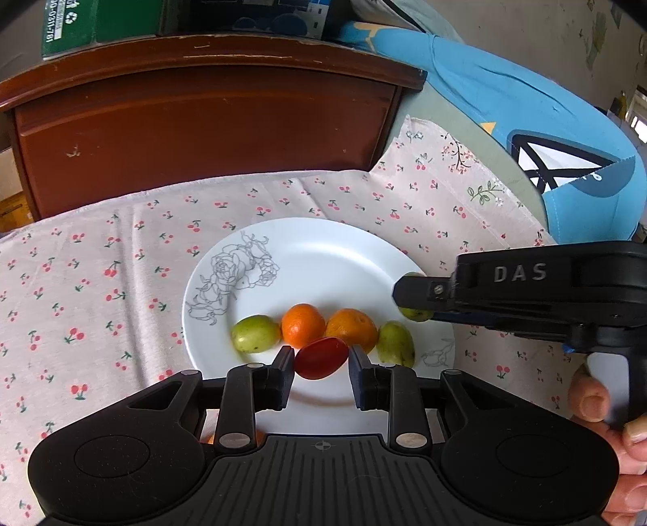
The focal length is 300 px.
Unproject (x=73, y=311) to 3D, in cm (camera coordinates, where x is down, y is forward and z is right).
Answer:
(2.5, 17.4, -19.5)

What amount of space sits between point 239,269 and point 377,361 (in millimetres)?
125

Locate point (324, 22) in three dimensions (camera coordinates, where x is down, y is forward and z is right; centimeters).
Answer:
(-42.0, 35.9, 0.0)

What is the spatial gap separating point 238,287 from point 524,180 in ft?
0.95

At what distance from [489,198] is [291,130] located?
23.3 cm

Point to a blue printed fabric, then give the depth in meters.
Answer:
(526, 113), 0.221 meters

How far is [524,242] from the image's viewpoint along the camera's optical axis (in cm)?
26.2

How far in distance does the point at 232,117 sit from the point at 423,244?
25.0cm

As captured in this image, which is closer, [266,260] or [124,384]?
[124,384]

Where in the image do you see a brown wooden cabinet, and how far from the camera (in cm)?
(201,130), 26.0 cm

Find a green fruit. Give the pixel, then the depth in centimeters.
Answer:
(255,333), 18.1 centimeters

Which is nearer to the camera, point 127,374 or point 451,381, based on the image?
point 451,381

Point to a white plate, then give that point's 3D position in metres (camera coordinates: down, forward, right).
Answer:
(324, 259), at (-0.018, 0.267, 0.000)

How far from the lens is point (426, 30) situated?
0.32 meters

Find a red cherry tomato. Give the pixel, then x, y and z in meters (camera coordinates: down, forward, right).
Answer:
[321,358], at (0.039, 0.145, -0.002)

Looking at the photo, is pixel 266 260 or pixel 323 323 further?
pixel 266 260

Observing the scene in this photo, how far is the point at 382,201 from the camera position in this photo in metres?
0.37

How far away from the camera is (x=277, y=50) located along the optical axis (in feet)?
0.71

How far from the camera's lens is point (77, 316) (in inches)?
6.81

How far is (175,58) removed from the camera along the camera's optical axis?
0.18 m

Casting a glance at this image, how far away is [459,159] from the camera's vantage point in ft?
0.99

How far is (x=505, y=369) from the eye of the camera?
228 mm
